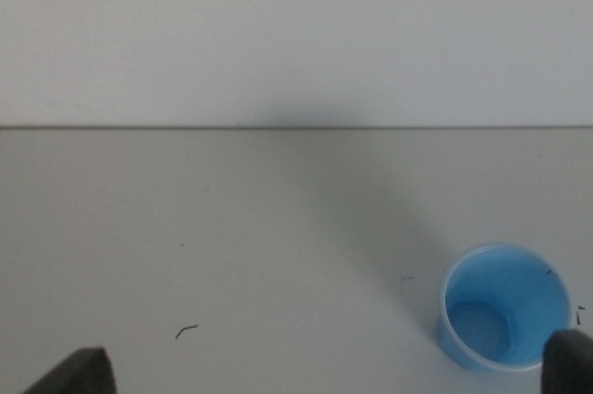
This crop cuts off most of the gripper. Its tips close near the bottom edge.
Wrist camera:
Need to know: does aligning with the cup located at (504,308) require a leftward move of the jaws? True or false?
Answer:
False
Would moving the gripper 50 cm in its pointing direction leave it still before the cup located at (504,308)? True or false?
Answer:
False
